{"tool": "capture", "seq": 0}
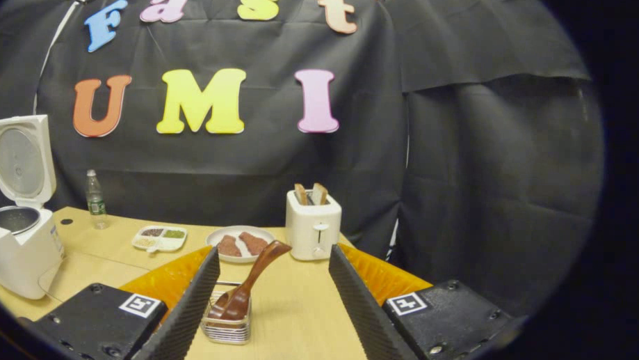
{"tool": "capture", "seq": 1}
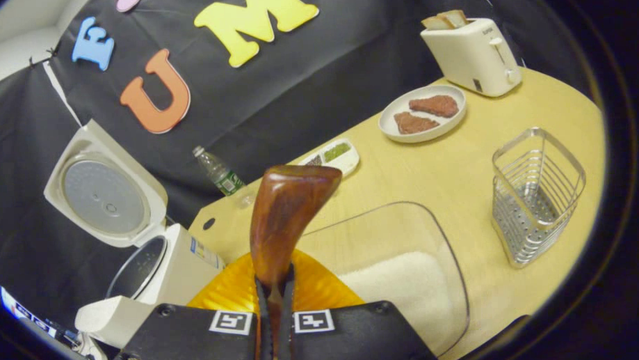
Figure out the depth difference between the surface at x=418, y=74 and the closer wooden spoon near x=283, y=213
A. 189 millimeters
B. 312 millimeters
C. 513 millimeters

C.

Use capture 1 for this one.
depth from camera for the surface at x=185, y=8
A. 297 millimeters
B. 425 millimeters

B.

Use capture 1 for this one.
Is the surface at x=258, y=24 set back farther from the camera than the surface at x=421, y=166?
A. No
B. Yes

B.

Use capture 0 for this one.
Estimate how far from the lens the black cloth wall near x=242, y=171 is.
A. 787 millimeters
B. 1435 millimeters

A.

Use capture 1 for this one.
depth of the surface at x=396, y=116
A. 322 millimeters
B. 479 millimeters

B.

